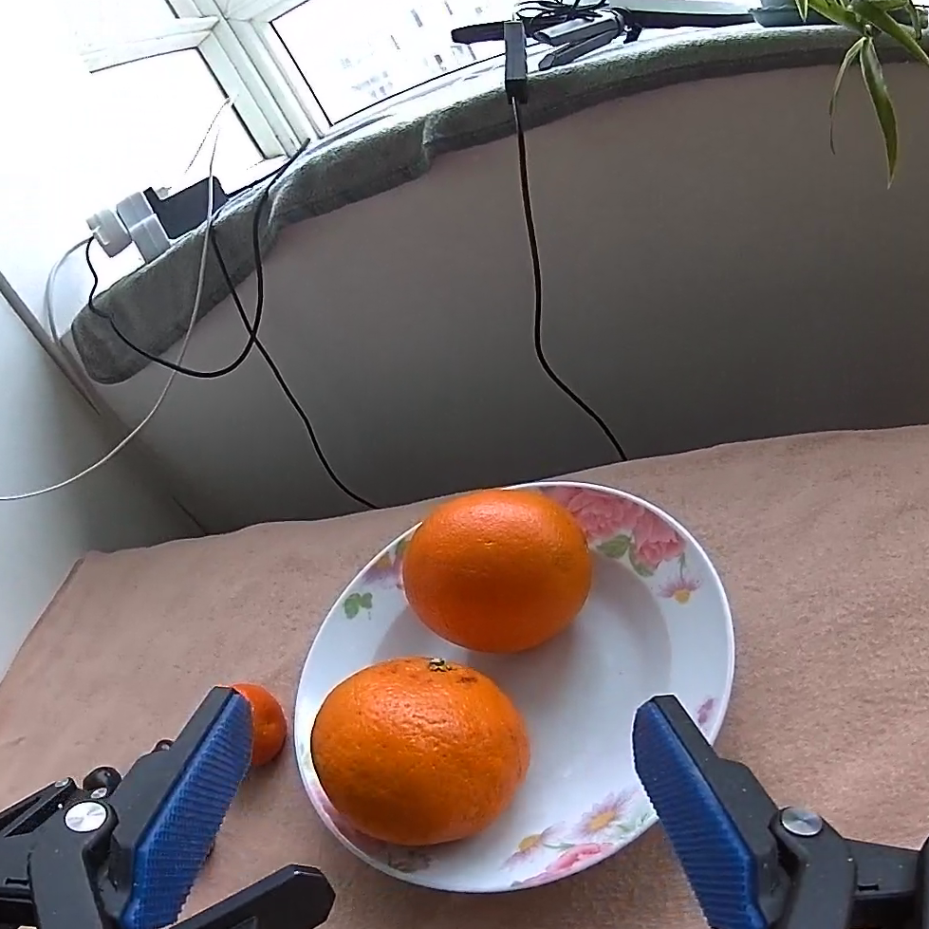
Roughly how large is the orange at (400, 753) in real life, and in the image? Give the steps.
True size ≈ 6.9 cm
Opposite edges: (316, 771), (525, 729)
Size in pixels = sqrt((525 - 316)^2 + (771 - 729)^2) = 213 px
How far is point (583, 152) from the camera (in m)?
0.291
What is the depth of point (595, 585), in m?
0.243
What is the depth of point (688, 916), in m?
0.150
